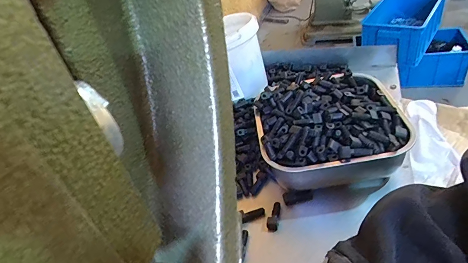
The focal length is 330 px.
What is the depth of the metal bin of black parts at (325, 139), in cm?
44.2
